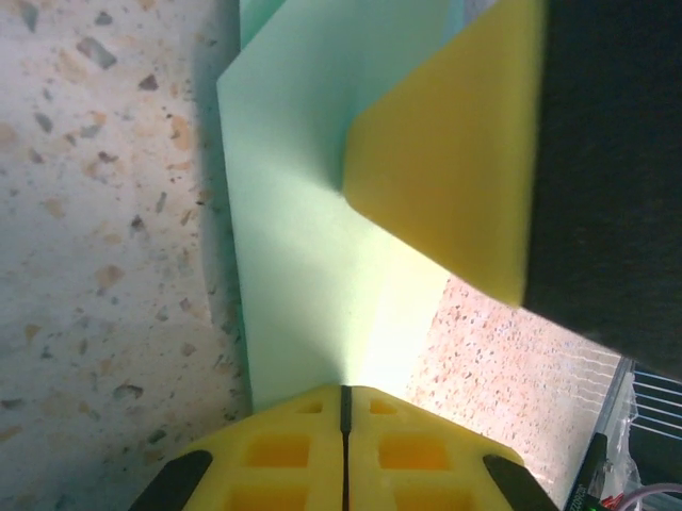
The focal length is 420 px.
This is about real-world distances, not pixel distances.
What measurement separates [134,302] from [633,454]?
791 millimetres

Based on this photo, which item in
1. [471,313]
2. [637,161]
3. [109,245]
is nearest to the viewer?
[637,161]

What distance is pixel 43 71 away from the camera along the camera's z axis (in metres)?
0.055

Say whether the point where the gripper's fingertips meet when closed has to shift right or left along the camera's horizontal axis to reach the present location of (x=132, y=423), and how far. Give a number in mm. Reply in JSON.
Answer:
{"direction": "left", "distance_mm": 36}

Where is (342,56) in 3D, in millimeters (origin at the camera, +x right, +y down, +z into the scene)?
(0, -40, 84)

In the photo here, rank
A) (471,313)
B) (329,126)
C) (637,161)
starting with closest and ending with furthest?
1. (637,161)
2. (329,126)
3. (471,313)

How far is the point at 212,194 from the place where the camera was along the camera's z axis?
0.075 meters

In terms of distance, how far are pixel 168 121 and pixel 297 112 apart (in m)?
0.024

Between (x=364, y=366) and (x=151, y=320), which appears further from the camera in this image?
(x=364, y=366)

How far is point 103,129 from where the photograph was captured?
0.199ft

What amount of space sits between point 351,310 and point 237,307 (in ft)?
0.087

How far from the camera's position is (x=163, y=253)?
7.0cm

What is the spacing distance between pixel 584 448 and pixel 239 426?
0.424 m

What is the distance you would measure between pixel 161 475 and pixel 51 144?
0.048m

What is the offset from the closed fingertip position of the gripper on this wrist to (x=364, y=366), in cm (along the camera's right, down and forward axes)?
(0.5, -0.6, 1.1)

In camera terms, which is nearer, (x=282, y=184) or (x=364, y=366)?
(x=282, y=184)

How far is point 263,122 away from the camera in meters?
0.076

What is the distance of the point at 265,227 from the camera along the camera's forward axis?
0.080m

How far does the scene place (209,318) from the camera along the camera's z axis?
7.7cm

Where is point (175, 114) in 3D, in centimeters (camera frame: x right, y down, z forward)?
(-2.7, -2.3, 6.8)

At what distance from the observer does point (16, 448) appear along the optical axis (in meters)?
0.057

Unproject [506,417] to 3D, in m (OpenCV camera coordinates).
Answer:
(0.084, 0.082, 0.208)

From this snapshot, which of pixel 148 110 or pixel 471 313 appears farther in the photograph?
pixel 471 313

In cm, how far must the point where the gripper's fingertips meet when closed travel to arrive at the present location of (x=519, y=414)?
17.1

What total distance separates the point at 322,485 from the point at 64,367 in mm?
41

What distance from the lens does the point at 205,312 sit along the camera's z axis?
0.251ft

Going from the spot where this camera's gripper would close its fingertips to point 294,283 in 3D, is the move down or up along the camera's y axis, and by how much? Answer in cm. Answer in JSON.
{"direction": "up", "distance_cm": 2.8}
